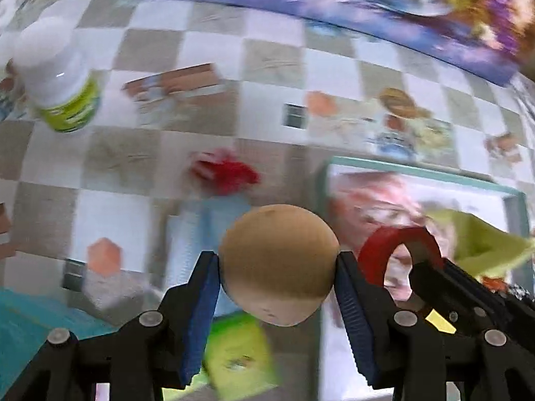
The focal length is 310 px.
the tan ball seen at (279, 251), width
My estimate is 5 cm.
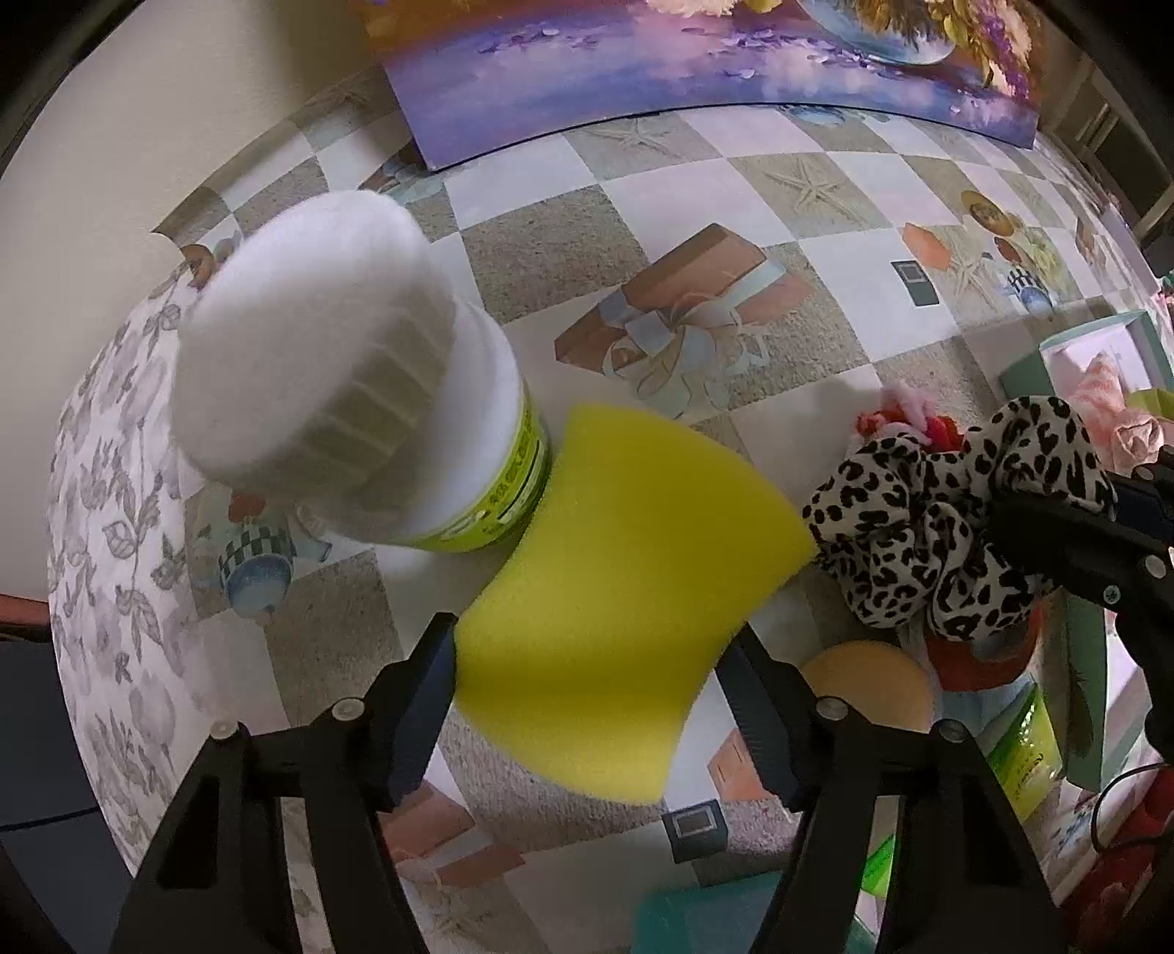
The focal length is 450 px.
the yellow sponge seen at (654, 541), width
My estimate is 6 cm.
